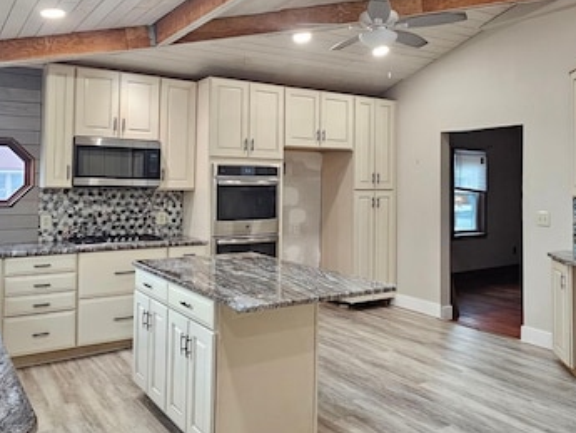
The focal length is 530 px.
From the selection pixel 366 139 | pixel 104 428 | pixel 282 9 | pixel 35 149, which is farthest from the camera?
pixel 366 139

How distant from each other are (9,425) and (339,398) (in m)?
2.63

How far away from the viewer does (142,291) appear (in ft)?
11.1

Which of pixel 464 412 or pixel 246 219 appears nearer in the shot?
pixel 464 412

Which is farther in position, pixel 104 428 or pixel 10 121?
pixel 10 121

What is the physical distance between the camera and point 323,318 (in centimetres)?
552

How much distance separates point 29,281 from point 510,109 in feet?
14.2

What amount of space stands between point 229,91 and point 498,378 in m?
3.22

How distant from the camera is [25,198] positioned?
175 inches

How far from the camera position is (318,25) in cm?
380

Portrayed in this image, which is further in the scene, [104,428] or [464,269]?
[464,269]

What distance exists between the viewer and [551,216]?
4.58 m

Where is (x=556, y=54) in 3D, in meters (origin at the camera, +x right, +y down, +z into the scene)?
(2.28, -1.38, 4.44)

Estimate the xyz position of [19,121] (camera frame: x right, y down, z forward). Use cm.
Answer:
(-226, -81, 438)

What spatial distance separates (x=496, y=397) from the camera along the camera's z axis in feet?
11.9

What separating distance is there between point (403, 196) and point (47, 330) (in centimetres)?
379

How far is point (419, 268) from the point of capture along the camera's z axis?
19.0 feet

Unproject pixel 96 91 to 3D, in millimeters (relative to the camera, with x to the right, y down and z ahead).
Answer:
(-1619, -1063, 4383)

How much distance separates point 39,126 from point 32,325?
1.65 m

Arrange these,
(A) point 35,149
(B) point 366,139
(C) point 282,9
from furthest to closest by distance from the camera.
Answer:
(B) point 366,139, (A) point 35,149, (C) point 282,9

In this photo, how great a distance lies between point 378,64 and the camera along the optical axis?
17.6ft

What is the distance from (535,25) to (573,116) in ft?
3.28

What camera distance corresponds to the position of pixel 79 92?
14.1 ft
